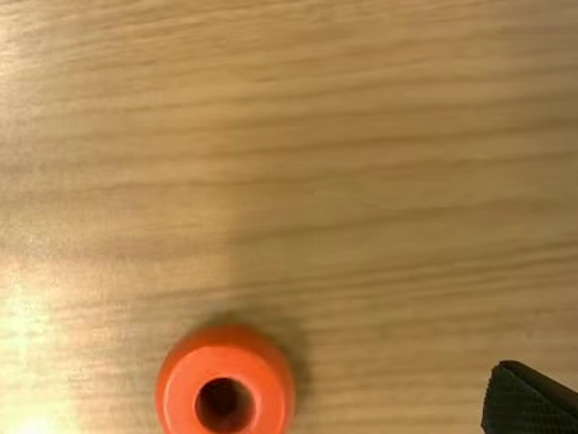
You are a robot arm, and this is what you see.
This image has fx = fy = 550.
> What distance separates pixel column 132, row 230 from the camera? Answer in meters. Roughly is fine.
Roughly 0.18 meters.
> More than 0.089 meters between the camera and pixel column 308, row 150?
yes
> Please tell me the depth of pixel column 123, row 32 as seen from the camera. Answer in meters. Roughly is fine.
0.18 meters from the camera.
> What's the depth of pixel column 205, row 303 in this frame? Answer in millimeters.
Its depth is about 183 millimeters.
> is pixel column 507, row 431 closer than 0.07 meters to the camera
no
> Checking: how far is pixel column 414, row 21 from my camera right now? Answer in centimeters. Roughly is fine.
That's 18 centimeters.
